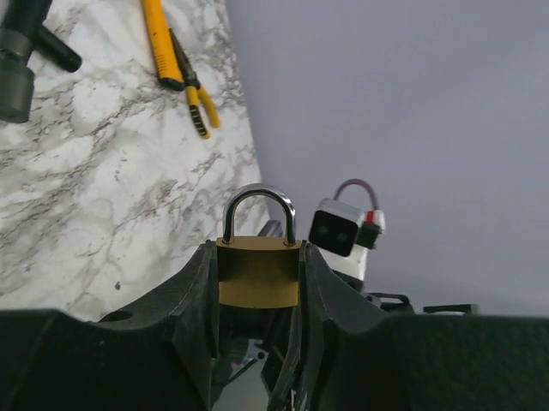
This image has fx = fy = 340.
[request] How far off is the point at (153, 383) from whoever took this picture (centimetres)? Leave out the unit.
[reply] 6.3
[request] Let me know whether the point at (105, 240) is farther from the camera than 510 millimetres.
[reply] no
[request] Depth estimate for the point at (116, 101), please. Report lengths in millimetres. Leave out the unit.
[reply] 382
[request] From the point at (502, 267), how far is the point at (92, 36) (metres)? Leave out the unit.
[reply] 0.841
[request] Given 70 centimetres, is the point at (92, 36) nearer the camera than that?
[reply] yes
